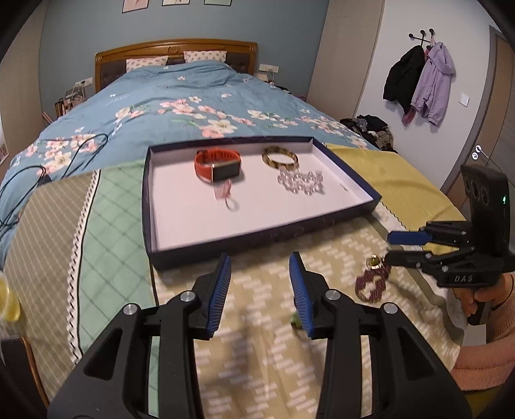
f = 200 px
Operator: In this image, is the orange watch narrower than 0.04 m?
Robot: no
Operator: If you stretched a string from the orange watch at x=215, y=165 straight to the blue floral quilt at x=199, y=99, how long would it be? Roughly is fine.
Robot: 0.74 m
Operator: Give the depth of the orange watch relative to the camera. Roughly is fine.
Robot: 0.24 m
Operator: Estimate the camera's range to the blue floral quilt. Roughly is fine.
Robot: 0.79 m
